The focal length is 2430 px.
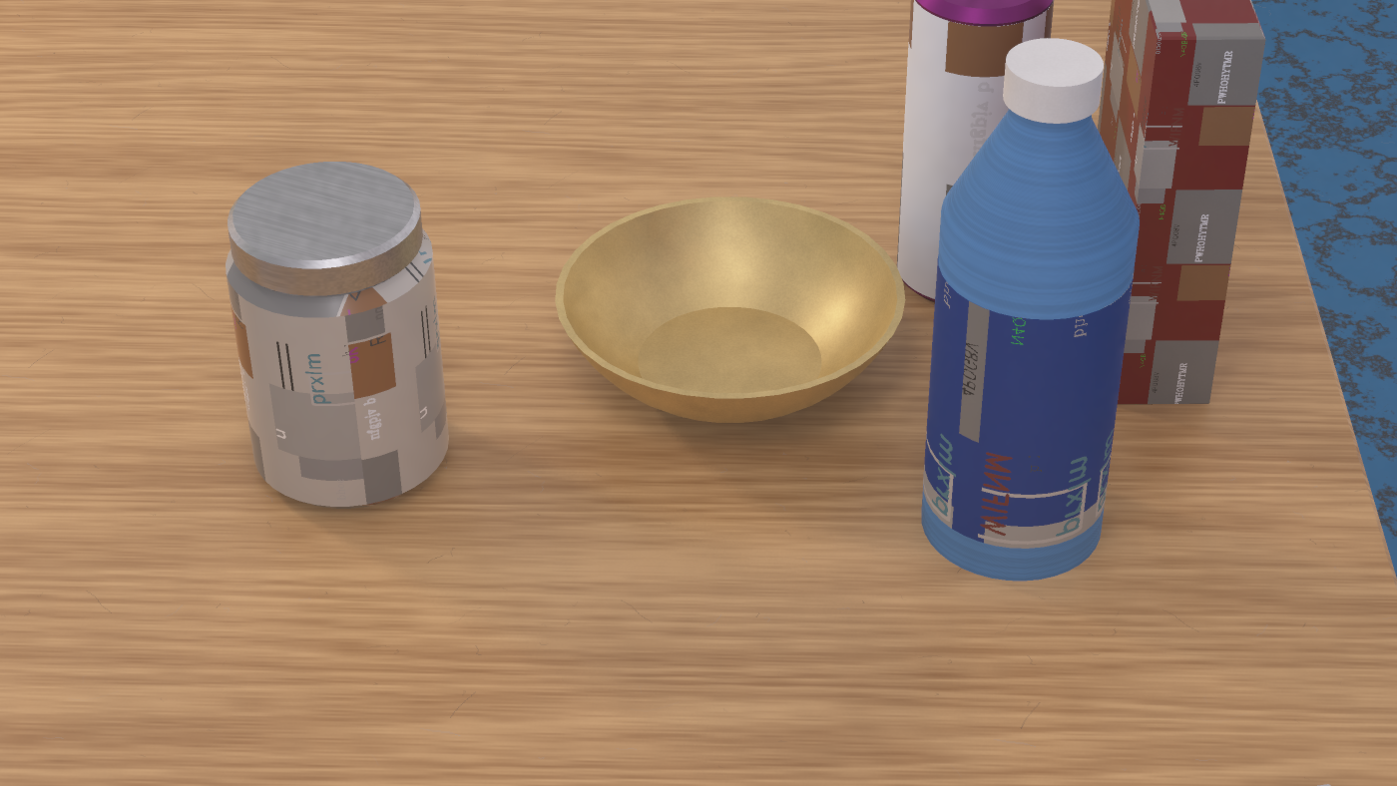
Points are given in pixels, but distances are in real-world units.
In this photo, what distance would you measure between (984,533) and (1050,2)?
206mm

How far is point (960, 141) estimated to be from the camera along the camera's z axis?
917 millimetres

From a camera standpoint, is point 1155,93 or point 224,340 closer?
point 1155,93

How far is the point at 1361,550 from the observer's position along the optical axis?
0.851 metres

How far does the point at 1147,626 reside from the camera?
82.1 centimetres

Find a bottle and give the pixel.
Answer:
(1030, 328)

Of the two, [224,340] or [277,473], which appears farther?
[224,340]

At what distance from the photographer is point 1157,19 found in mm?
832

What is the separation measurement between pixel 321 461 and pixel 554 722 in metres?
0.135

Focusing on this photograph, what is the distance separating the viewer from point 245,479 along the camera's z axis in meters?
0.886

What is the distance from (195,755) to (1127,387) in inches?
14.50

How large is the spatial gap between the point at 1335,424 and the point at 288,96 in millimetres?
488

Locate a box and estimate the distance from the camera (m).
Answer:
(1179, 178), 0.855 m

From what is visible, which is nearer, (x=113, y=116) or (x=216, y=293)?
(x=216, y=293)

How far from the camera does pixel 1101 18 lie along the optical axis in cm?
115.5

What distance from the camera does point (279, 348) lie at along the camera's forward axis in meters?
0.825

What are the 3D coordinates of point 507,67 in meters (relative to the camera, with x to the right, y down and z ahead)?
(-0.088, -0.150, 1.122)

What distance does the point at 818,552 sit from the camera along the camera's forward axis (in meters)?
0.852

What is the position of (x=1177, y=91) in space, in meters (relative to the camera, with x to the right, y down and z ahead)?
(0.164, -0.104, 0.834)
